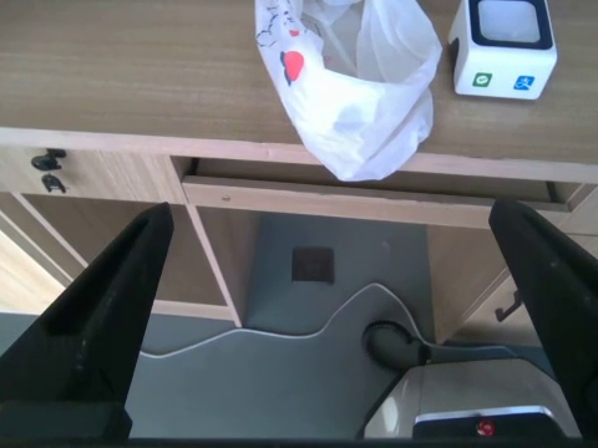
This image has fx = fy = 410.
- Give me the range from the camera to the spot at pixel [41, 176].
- 556 millimetres
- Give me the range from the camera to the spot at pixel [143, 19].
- 576 millimetres
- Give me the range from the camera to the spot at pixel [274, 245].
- 1198 millimetres
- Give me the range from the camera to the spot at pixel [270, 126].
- 470 millimetres
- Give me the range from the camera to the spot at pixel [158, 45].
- 545 millimetres
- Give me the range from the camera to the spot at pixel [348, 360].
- 1030 millimetres
